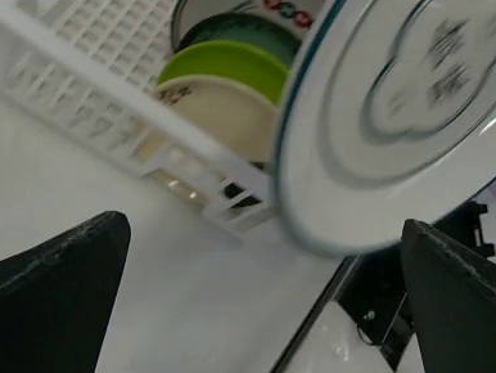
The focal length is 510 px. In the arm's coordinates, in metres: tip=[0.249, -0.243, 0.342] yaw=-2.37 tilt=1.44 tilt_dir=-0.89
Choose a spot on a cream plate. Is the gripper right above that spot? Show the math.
Cream plate: at (433, 70)
Spot straight below the gripper: (35, 370)
Offset right in the image ≈ 0.073 m
Offset up in the image ≈ 0.087 m
Image right, in the arm's axes = (cos(yaw), sin(yaw)) = (cos(-2.37), sin(-2.37)) = (-0.717, -0.697)
Image up, in the arm's axes = (-sin(yaw), cos(yaw)) = (0.697, -0.717)
Move = offset right × image right + offset up × image up = 0.073 × (-0.717, -0.697) + 0.087 × (0.697, -0.717) = (0.008, -0.113) m
Goal = tip + move = (0.249, -0.243) + (0.008, -0.113) = (0.257, -0.356) m
Distance to move = √(0.008² + (-0.113)²) = 0.113 m
Lined up (within 0.02 m)? 0.113 ≥ 0.02, so no
